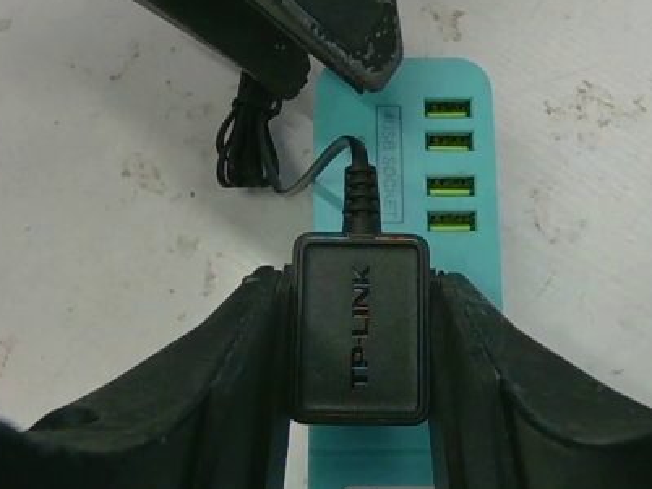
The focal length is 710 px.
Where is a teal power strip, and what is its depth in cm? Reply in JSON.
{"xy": [422, 124], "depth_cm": 18.8}
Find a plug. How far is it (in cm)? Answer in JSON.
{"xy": [360, 320], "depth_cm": 12.8}
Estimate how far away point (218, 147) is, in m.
0.266
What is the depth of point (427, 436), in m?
0.165
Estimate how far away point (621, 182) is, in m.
0.255
